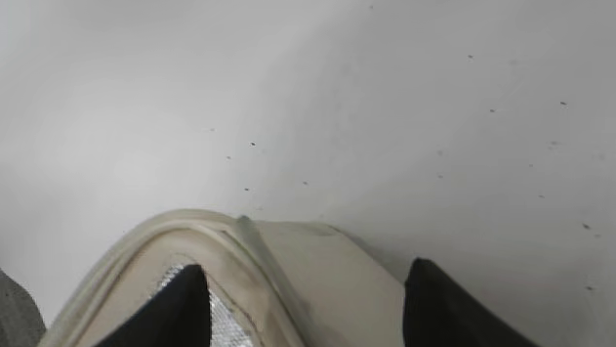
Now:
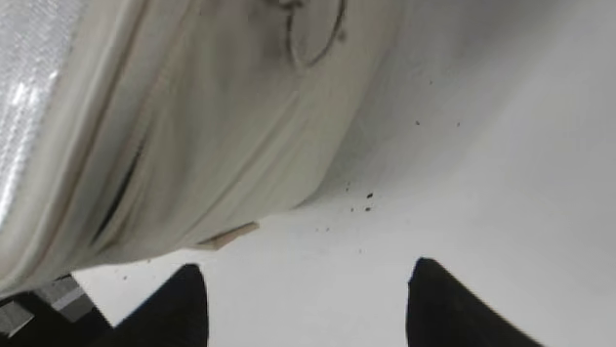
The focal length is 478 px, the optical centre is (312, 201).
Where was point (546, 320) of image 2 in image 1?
out of view
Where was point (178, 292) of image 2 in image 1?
on the gripper
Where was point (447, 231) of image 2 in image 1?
out of view
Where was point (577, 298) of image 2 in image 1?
out of view
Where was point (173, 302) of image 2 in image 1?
on the gripper
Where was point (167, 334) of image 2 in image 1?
on the gripper
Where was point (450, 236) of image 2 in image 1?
out of view
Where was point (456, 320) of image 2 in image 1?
on the gripper
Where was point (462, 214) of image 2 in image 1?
out of view
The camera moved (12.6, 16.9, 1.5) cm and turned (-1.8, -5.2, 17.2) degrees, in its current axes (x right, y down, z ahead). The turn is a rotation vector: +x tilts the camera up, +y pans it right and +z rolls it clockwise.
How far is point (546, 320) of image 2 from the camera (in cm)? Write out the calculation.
Same point in image 1: out of view, so can't triangulate
Depth by eye ≈ 18.8 cm
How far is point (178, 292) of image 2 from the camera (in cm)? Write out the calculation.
Same point in image 1: it moves with the camera, so can't triangulate
Depth by eye ≈ 10.0 cm
